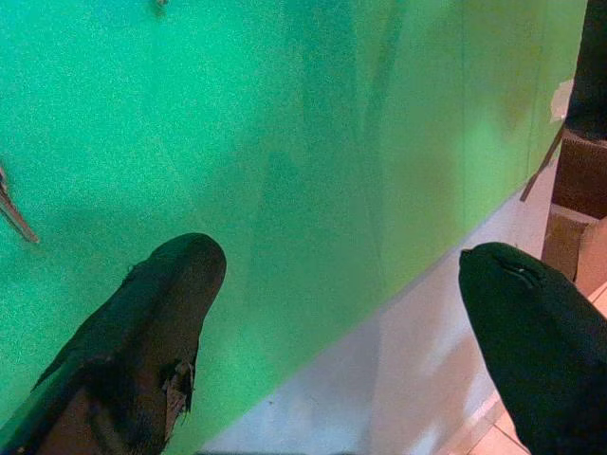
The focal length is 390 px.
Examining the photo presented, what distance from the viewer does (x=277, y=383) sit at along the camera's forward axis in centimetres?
31.8

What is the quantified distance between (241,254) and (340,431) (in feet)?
0.951

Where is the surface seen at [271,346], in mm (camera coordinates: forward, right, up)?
(293, -27, -91)

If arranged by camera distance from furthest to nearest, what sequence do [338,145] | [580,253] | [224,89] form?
[580,253]
[338,145]
[224,89]

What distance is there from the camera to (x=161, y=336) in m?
0.066

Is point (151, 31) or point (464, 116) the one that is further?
point (464, 116)

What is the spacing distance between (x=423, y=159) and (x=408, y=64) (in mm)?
79

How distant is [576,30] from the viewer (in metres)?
0.393

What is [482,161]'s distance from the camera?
14.53 inches

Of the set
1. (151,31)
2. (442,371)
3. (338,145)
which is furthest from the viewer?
(442,371)

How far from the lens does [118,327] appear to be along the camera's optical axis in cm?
6.1

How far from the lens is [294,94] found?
0.218m

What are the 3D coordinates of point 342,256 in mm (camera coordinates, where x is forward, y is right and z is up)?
(298, 28, -23)

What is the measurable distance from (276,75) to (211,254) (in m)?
0.144

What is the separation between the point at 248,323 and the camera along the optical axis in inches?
10.55

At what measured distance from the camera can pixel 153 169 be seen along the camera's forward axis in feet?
0.611

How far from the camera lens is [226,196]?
0.712 ft

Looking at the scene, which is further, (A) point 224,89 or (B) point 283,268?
(B) point 283,268

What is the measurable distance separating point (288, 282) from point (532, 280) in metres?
0.210

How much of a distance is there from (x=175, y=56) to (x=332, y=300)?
212 mm

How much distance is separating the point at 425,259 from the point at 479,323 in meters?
0.297

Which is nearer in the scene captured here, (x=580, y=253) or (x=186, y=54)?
(x=186, y=54)

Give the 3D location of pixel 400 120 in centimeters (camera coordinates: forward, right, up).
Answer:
(27.7, 6.7, 7.6)
